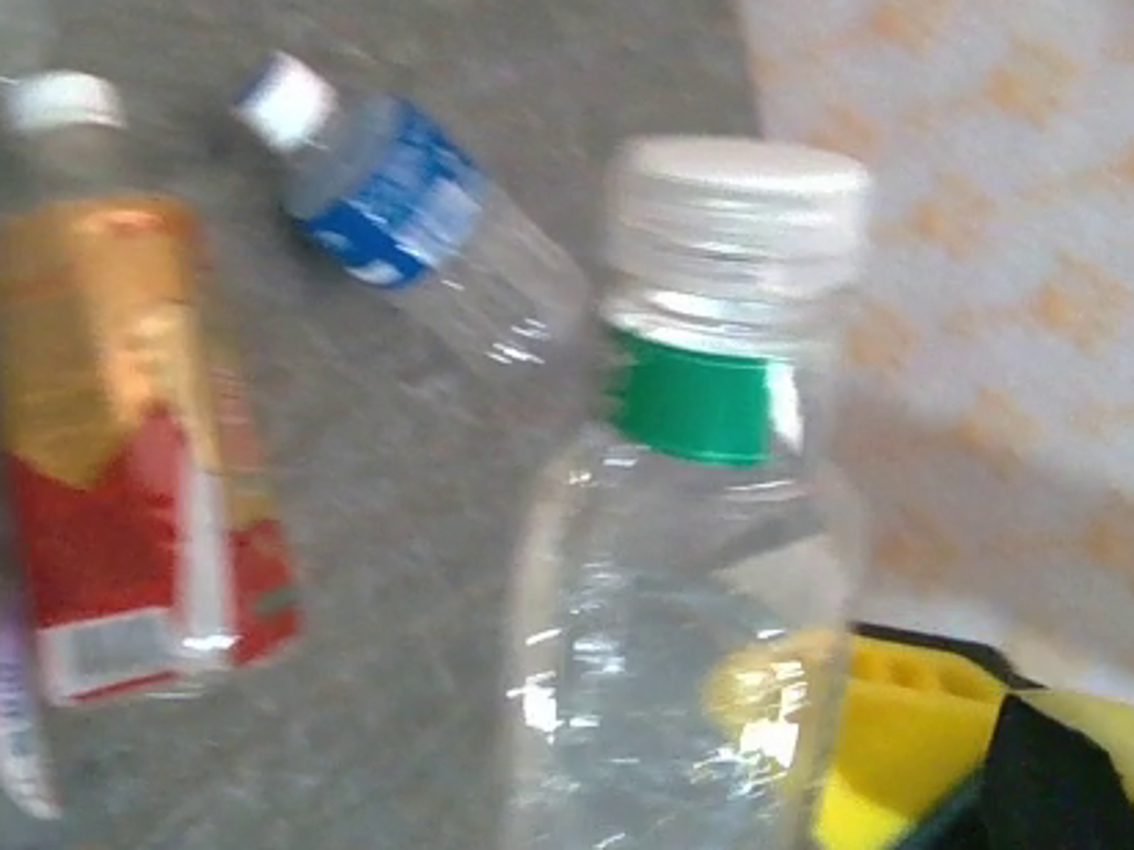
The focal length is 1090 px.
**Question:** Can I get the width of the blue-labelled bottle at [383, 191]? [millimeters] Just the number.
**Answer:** 63

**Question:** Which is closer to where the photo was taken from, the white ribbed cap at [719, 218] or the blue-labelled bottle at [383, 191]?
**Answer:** white ribbed cap

